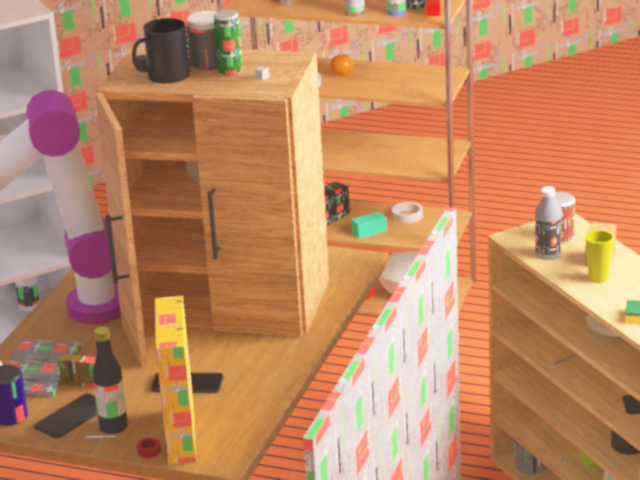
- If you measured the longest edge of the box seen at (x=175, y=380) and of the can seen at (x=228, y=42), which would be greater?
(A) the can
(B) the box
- B
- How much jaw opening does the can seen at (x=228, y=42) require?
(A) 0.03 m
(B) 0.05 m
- B
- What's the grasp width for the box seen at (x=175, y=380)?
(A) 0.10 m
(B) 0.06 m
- B
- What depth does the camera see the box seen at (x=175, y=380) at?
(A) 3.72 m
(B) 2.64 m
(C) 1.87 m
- A
